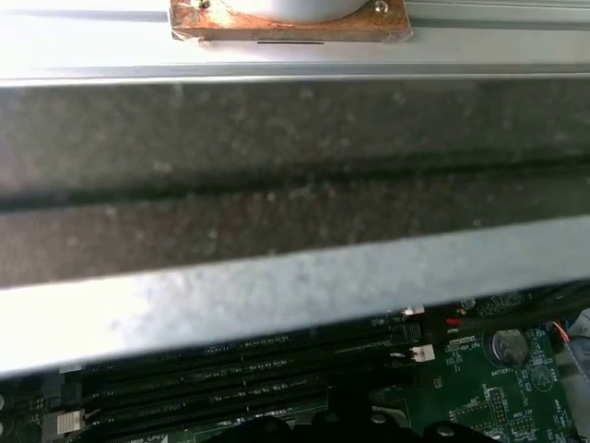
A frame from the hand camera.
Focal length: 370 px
> Is the spot at <442, 293> set back farther from the camera than the spot at <129, 404>?
[A] No
[B] Yes
[A]
> Is the spot at <299, 22> more in the foreground than the case wall at pixel <277, 185>?
[A] Yes
[B] No
[B]
> Is the spot at <536, 64> out past 10 centimetres from the camera?
[A] Yes
[B] No
[A]
> What's the camera depth reading for the spot at <353, 284>?
[A] 3 centimetres
[B] 5 centimetres
[A]
